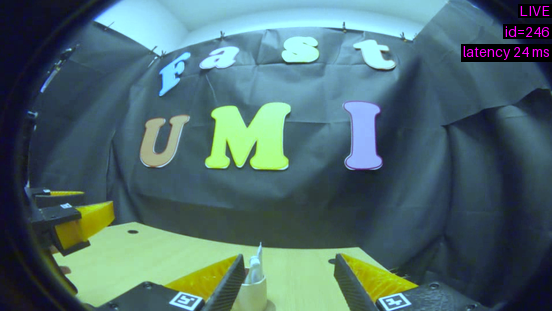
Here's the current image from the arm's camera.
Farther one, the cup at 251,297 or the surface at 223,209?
the surface at 223,209
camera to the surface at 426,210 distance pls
approximately 20.7 inches
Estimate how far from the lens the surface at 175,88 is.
approximately 37.7 inches
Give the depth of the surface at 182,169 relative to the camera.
approximately 30.7 inches
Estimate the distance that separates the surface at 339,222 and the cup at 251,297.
approximately 19.6 inches
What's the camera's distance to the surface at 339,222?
approximately 24.8 inches
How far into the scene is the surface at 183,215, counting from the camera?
approximately 28.3 inches
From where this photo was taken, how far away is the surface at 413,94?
approximately 25.4 inches
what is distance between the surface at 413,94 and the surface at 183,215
approximately 48.6 inches
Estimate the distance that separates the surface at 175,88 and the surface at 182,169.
approximately 24.2 inches
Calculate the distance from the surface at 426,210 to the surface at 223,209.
approximately 33.0 inches
